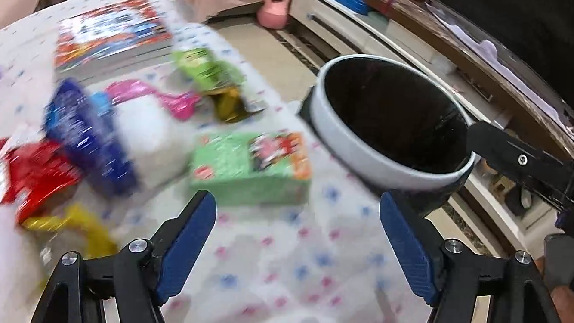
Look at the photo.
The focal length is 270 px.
gripper opening for the green snack packet (centimetres)	5.6
spatial distance the green snack packet at column 250, row 170 to the white-rimmed black trash bin at column 377, row 159 (centimetres)	10.2
closer: the white-rimmed black trash bin or the dotted tablecloth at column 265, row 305	dotted tablecloth
the green snack packet estimated length (centimetres)	8.6
